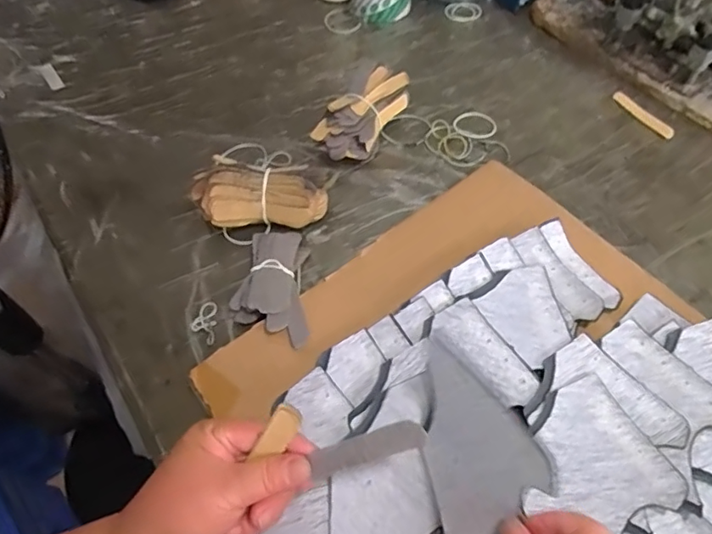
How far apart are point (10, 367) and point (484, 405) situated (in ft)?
2.77

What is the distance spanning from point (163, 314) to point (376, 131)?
0.28 metres

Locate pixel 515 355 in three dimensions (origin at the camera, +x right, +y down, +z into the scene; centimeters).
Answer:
(12.7, 7.0, 41.8)

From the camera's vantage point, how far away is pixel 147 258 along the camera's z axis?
0.52 meters

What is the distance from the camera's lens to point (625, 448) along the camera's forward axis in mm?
357

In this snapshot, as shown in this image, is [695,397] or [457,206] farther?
[457,206]

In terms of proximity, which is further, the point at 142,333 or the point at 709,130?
the point at 709,130

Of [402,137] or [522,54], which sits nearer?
[402,137]

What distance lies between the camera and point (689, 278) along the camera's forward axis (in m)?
0.47

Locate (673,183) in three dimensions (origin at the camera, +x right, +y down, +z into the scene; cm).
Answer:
(33.2, -8.7, 54.4)

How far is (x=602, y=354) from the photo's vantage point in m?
0.41

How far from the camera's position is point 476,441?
0.994ft

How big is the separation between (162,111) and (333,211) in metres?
0.26

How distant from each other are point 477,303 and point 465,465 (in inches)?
6.42

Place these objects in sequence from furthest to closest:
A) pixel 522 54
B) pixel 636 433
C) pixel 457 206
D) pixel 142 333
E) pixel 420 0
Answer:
pixel 420 0 → pixel 522 54 → pixel 457 206 → pixel 142 333 → pixel 636 433

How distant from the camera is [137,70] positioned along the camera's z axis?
27.34 inches

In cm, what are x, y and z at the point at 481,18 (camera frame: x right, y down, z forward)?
(17.3, -33.9, 73.6)

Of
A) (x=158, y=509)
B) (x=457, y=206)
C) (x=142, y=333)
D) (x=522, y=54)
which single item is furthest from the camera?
(x=522, y=54)

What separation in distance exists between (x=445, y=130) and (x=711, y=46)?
0.958 ft

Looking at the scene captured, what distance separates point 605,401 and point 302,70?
1.728ft

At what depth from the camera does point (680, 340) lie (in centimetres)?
41.1

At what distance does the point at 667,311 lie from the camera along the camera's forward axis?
43.0 cm

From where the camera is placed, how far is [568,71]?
0.66 m
